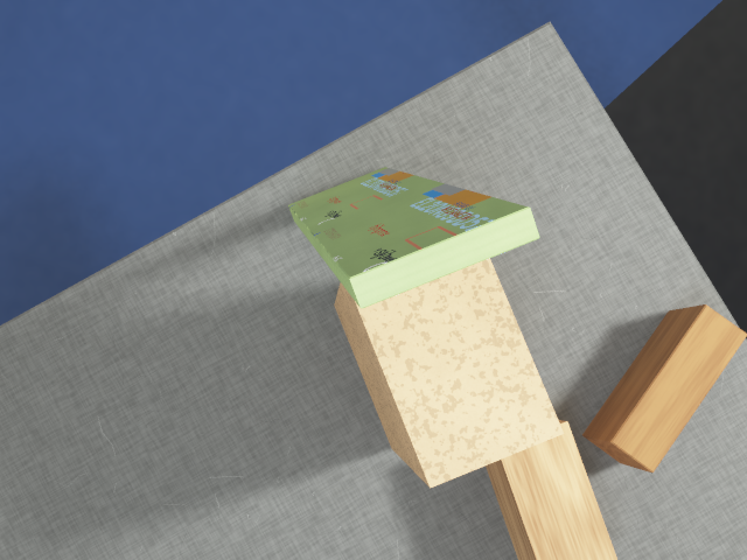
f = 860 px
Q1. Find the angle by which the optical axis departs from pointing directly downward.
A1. 7 deg

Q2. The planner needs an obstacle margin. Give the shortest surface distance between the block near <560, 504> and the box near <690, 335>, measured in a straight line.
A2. 2.1 cm

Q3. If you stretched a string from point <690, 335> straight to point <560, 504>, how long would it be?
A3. 12.2 cm

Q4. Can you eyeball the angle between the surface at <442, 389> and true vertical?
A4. 90 deg

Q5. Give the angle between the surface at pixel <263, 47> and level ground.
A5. 0 deg

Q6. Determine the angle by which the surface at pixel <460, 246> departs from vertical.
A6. 72 deg

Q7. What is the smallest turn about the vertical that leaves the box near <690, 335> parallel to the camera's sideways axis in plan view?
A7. 54 deg

